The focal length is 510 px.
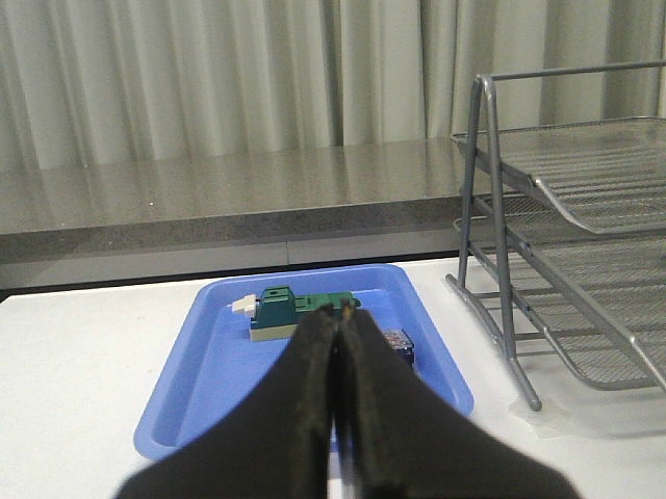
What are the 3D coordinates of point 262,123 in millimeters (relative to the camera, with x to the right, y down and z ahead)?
(-173, -252, 1246)

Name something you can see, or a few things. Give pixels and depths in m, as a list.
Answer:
- green block (286, 312): 0.552 m

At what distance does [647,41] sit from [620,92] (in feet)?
0.408

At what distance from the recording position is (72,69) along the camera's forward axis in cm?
118.8

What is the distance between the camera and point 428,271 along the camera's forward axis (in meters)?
0.710

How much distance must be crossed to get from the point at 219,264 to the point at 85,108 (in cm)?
69.8

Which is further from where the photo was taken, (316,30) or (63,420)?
(316,30)

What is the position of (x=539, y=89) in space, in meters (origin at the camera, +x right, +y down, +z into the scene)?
(0.495, -0.329, 1.237)

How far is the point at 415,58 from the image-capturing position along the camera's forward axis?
1.205 meters

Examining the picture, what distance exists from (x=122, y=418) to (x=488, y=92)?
43.6 cm

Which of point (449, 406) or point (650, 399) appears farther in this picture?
point (650, 399)

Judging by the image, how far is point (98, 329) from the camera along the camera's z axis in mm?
624

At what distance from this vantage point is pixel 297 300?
574mm

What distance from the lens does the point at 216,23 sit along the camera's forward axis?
1.166 m

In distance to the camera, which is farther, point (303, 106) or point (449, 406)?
point (303, 106)

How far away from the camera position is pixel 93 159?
49.43 inches

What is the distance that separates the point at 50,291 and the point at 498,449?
0.822m

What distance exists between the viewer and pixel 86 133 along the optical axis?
4.054 feet
